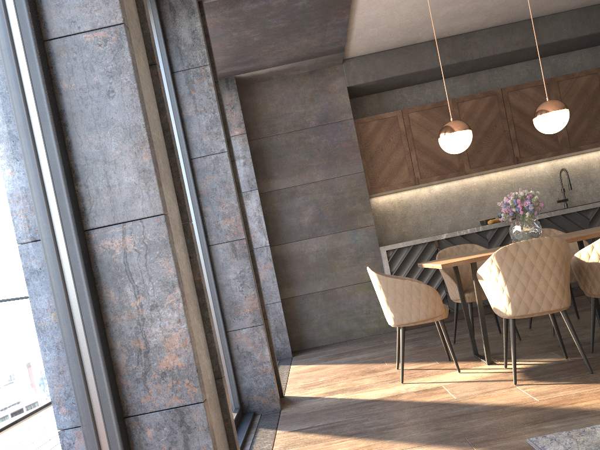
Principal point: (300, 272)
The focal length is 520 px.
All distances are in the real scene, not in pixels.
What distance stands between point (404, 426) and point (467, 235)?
3363mm

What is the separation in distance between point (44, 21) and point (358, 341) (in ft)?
14.8

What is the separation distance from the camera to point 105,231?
162 centimetres

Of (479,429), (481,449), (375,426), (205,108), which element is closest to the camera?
(481,449)

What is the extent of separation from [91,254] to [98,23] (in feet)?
2.34

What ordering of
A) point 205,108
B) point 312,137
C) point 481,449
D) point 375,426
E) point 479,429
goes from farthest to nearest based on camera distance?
point 312,137
point 205,108
point 375,426
point 479,429
point 481,449

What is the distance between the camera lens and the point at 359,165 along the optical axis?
5713mm

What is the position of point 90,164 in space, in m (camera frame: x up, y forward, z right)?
(0.34, 1.61, -0.65)

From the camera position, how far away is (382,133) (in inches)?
230

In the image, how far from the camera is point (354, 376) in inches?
161

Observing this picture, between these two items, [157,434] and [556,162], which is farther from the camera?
[556,162]

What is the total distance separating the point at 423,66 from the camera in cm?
567

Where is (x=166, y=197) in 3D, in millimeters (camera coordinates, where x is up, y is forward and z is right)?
(260, 1798, -463)

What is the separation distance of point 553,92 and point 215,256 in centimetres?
449

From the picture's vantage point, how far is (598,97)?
5764 mm

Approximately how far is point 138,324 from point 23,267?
1.34 ft

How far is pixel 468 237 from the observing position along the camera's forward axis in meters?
5.63

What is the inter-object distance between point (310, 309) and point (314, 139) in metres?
1.88

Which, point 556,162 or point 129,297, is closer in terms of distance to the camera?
point 129,297

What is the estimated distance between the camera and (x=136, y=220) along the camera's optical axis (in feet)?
5.33

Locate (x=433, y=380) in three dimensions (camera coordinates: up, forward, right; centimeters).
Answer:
(-73, 351, 91)

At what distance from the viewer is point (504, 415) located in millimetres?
2622
